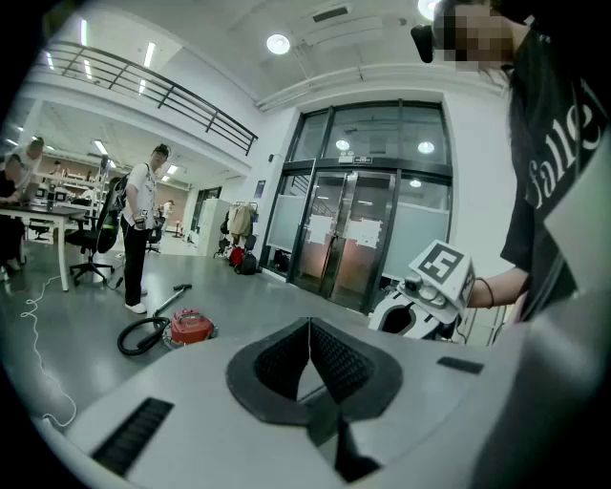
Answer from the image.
Estimate the camera's range to the red vacuum cleaner @ x=190, y=327. Roughly is fine.
=> 56 centimeters
Find the depth of point x=256, y=175. Roughly is fine.
=> 351 centimeters
In the actual world, point x=261, y=279 is how far from point x=364, y=121? Roughly is fine.
=> 428 centimeters
What's the straight distance from the red vacuum cleaner @ x=190, y=327 over to point x=256, y=175? Roughly is fine.
=> 383 centimeters
How far does point x=364, y=121 lie from the point of view of this shot? Roughly is fine.
=> 263 centimeters
